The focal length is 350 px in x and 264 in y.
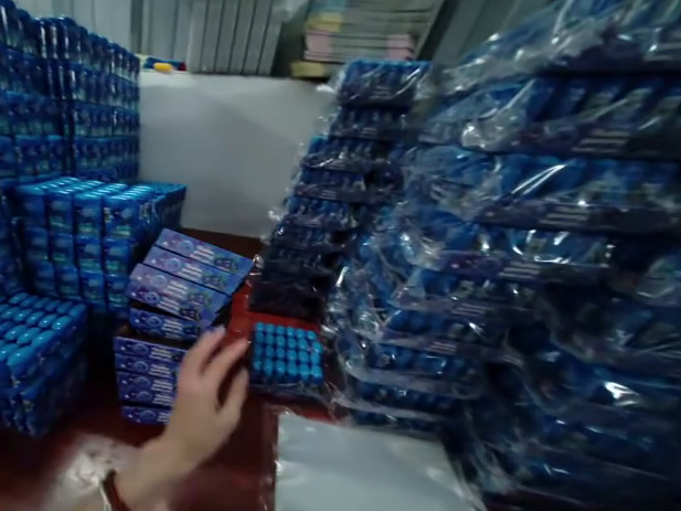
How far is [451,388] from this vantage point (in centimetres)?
53.5

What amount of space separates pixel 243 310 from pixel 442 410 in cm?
44.1

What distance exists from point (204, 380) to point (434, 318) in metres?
0.30

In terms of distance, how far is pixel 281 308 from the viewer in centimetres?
88.1

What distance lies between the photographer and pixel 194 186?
815 mm

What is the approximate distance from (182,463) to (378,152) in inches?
27.46

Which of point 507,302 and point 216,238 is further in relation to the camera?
point 216,238

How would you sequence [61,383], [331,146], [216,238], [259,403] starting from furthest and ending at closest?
1. [216,238]
2. [331,146]
3. [259,403]
4. [61,383]

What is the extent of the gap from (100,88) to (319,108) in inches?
18.15

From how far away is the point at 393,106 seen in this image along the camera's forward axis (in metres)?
0.69

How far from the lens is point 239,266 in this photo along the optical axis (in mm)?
412

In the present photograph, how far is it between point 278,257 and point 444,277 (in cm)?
41.4

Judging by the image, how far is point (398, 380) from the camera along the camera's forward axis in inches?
20.87

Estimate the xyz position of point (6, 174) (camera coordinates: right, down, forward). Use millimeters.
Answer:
(-420, -153, 338)

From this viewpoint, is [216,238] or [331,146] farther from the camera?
[216,238]

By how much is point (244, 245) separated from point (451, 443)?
610 mm

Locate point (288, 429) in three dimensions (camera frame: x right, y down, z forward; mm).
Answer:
(-68, 340, 527)

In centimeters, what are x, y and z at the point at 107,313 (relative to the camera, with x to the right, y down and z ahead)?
(-32.5, 11.6, 43.8)

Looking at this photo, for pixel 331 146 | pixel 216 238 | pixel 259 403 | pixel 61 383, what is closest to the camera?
pixel 61 383

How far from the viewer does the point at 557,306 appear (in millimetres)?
490

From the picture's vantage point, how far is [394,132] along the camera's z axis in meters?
0.72

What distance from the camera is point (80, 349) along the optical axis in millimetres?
419
